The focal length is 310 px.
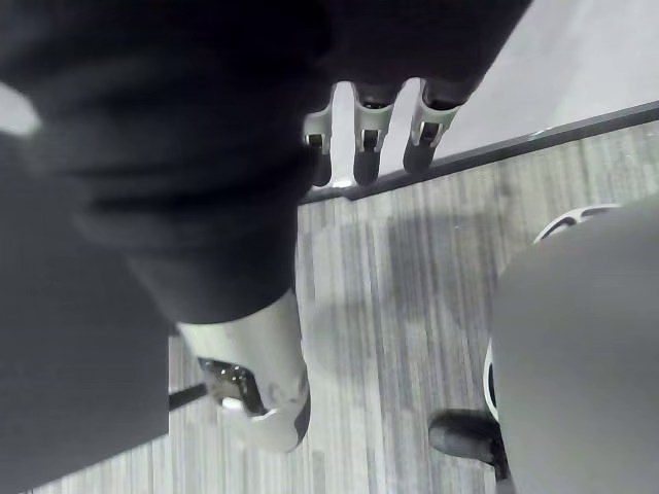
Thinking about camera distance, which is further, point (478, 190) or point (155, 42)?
point (478, 190)

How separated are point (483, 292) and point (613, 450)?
0.493 metres

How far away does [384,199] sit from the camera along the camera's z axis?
652 millimetres

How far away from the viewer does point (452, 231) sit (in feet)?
1.910

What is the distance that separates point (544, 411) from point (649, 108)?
0.592 m

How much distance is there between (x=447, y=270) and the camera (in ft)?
1.894

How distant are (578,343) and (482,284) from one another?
18.95 inches

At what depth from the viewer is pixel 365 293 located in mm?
646

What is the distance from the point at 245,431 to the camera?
3.59 inches

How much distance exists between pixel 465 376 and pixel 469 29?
1.937 feet

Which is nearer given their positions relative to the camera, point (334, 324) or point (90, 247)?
point (90, 247)

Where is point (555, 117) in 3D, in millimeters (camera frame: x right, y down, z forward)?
(339, -205, 450)

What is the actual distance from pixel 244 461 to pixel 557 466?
2.607 feet

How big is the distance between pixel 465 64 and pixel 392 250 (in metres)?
0.576

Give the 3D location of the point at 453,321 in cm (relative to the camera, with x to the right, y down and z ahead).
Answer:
(23.7, 11.5, 56.1)

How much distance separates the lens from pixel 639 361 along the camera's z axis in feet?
0.305

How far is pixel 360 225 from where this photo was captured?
0.670 meters

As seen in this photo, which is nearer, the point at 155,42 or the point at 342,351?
the point at 155,42

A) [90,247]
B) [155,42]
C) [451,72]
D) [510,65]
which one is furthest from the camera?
[90,247]

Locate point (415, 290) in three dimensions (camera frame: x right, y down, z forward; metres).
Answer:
(0.179, 0.063, 0.599)

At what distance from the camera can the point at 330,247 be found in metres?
0.699

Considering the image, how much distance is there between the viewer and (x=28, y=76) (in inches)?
1.90

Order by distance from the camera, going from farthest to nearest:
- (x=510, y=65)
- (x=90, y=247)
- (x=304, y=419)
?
(x=90, y=247)
(x=510, y=65)
(x=304, y=419)
